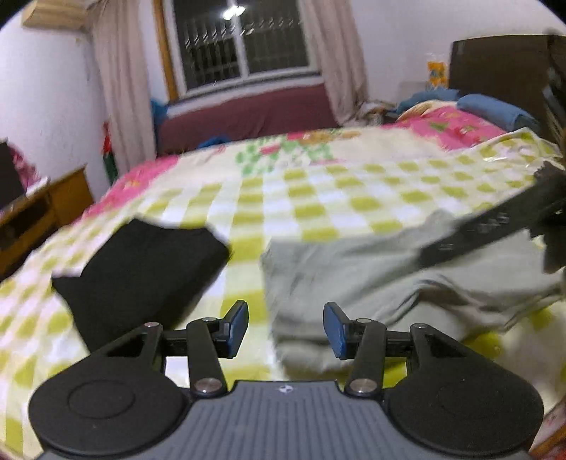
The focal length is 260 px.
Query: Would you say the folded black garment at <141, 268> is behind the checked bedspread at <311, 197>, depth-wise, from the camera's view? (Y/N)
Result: N
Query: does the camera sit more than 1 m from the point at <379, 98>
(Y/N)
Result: Y
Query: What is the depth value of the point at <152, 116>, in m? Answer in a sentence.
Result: The picture puts the point at <152, 116> at a depth of 2.01 m.
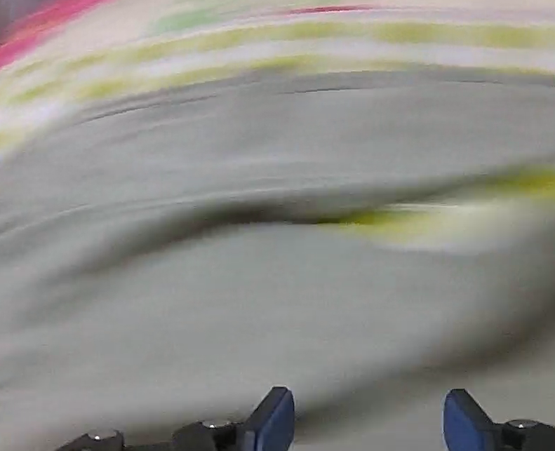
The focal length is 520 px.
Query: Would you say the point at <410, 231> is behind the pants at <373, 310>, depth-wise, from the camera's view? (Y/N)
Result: Y
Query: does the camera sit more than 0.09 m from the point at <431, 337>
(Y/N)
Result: Y
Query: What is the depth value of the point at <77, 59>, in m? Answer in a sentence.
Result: The picture puts the point at <77, 59> at a depth of 0.72 m.
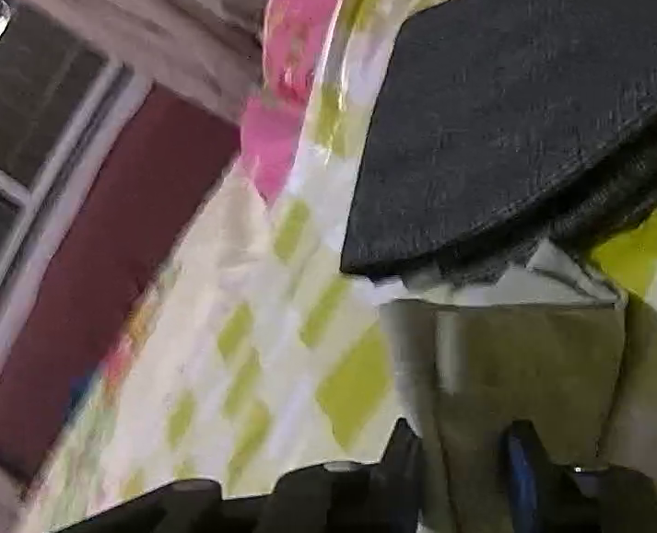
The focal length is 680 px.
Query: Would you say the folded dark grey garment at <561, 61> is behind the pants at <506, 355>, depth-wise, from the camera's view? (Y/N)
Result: Y
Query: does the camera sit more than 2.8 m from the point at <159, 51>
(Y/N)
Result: N
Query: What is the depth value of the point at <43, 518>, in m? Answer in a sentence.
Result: The picture puts the point at <43, 518> at a depth of 1.22 m.
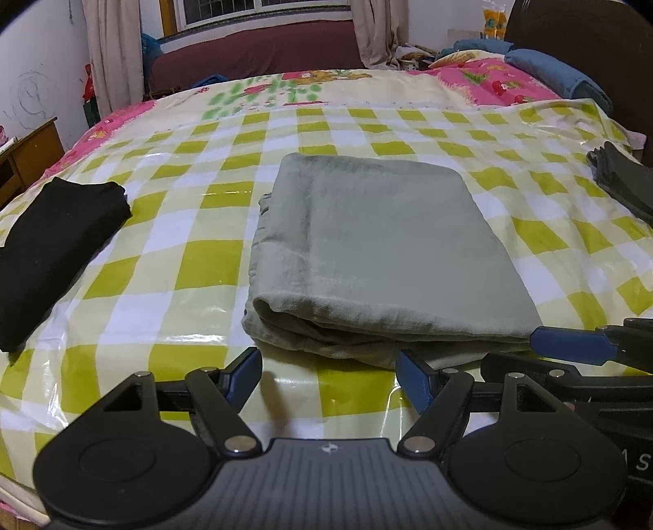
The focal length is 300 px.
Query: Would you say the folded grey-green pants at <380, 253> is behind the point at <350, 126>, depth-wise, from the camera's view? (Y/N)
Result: N
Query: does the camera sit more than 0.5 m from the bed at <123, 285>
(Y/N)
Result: N
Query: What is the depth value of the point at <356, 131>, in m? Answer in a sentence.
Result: The picture puts the point at <356, 131> at a depth of 0.47 m.
